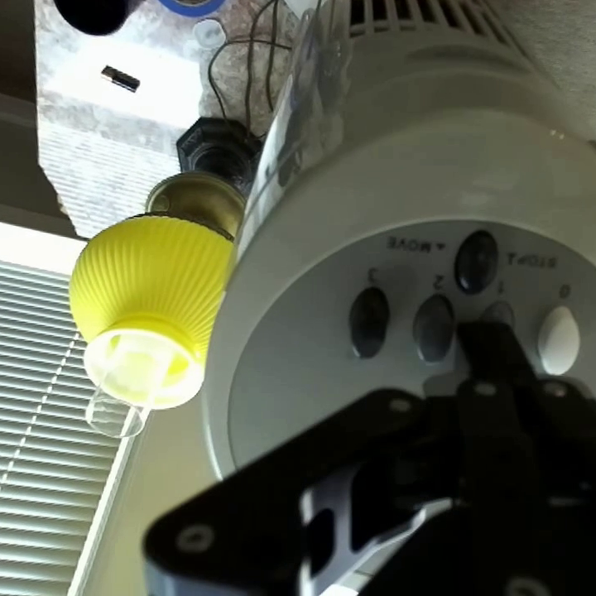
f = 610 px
How wide does the dark oval button located at (476, 262) measure? Around 0.011 metres
camera to the white button located at (559, 341) distance pls Around 0.164 metres
Give me the longest visible dimension of the dark oval button located at (476, 262). Around 0.017 metres
Camera-to-dark oval button located at (476, 262) range? Around 0.156 metres
